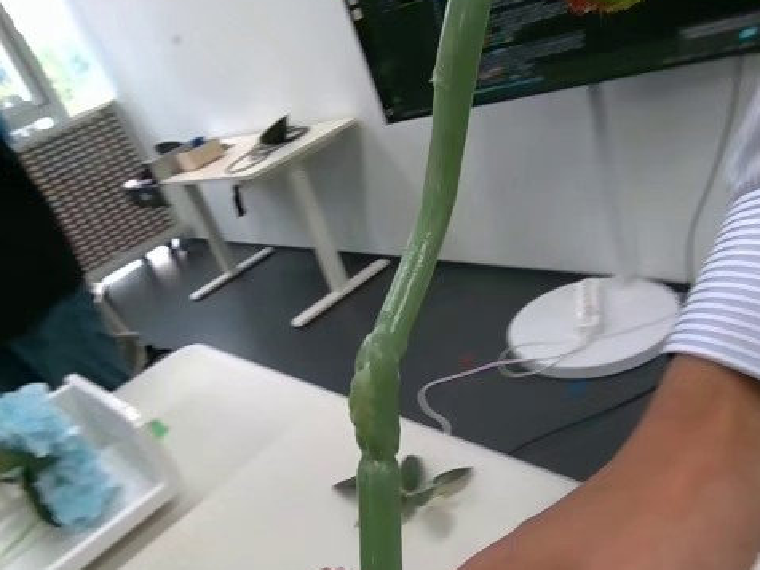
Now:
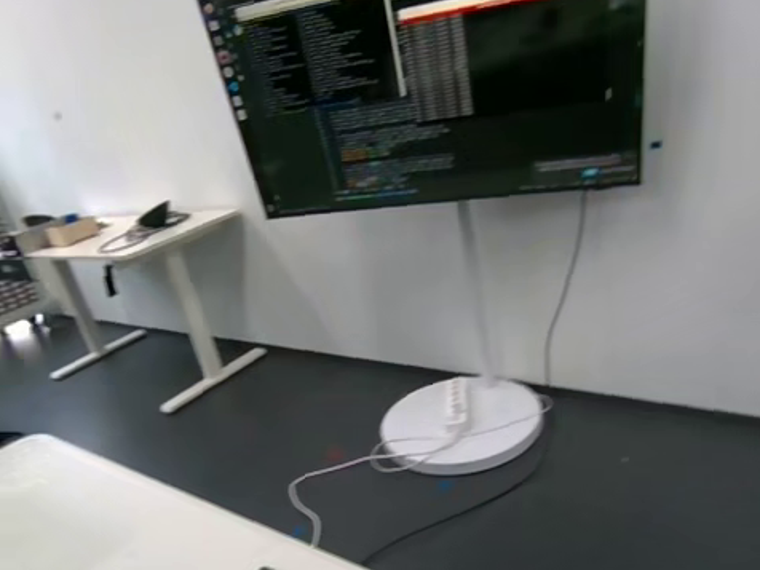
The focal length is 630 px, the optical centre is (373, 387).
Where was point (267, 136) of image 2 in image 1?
[384, 34]
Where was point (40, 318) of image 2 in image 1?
[176, 243]
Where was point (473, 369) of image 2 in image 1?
[604, 269]
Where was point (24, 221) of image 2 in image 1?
[156, 148]
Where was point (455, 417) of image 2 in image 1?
[587, 319]
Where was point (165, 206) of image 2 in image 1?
[284, 121]
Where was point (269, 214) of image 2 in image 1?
[388, 119]
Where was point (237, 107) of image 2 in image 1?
[352, 6]
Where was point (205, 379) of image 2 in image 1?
[332, 292]
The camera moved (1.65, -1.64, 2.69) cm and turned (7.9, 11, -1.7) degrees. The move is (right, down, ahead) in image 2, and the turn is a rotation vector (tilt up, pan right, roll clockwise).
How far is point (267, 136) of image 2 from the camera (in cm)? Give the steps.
Same point in image 1: (384, 34)
Lens distortion: small
Corrected for the turn = (384, 34) rotated by (-7.9, -11, 1.7) degrees = (274, 136)
Disparity in x = 274 - 267 = 7 px, too small to triangulate
Estimated depth: about 183.7 cm
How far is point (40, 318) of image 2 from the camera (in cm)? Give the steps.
Same point in image 1: (176, 243)
Lens distortion: small
Corrected for the turn = (176, 243) rotated by (-7.9, -11, 1.7) degrees = (43, 316)
Disparity in x = 43 - 40 = 3 px, too small to triangulate
Estimated depth: about 456.7 cm
